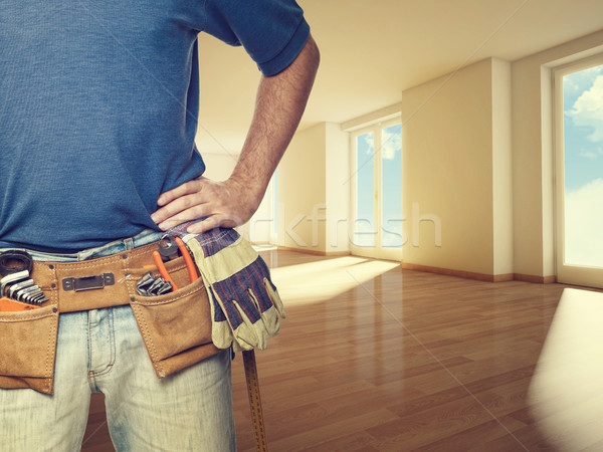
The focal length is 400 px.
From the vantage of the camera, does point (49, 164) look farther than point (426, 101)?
No

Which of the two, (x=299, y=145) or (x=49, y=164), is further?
(x=299, y=145)

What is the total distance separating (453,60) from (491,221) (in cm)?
204

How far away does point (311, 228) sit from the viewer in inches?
335

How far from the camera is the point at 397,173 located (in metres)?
7.05

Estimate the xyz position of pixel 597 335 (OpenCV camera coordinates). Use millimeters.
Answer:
(1931, 718, 2631)

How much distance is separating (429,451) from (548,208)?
4341 mm

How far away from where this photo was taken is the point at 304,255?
8.27m

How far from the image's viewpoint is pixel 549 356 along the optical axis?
2.25 metres

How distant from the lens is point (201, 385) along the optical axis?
20.4 inches

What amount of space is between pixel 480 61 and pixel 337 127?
3552 millimetres

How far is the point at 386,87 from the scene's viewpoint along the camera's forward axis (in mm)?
6070

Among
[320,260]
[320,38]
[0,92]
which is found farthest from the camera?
[320,260]

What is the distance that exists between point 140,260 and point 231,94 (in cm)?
625

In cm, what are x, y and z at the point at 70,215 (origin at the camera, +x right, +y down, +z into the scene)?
(-28, -1, 48)

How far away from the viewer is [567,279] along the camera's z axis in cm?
465

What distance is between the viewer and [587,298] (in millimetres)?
3820

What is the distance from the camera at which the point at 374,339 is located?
2553 mm

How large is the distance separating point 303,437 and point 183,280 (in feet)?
3.82

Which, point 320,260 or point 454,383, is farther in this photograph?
point 320,260

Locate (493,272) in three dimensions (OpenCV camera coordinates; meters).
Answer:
(2.33, 0.56, 4.88)

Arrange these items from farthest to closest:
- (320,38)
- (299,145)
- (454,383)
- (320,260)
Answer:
1. (299,145)
2. (320,260)
3. (320,38)
4. (454,383)

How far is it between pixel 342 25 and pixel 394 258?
416 centimetres
